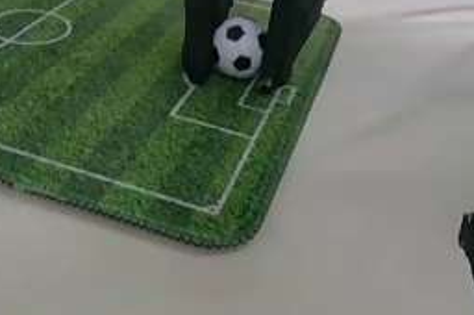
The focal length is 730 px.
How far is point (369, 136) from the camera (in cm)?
25.3
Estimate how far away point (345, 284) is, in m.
0.183
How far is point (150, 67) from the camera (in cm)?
27.7
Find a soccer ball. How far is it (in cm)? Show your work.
Pixel: (241, 37)
Edge pixels: (234, 76), (242, 19)
Apparent span = √((242 - 234)² + (76 - 19)²) = 58 px
True span ≈ 2.1 cm
Distance = focal length · true span / apparent span = 730 · 2.1 / 58 = 26.4 cm
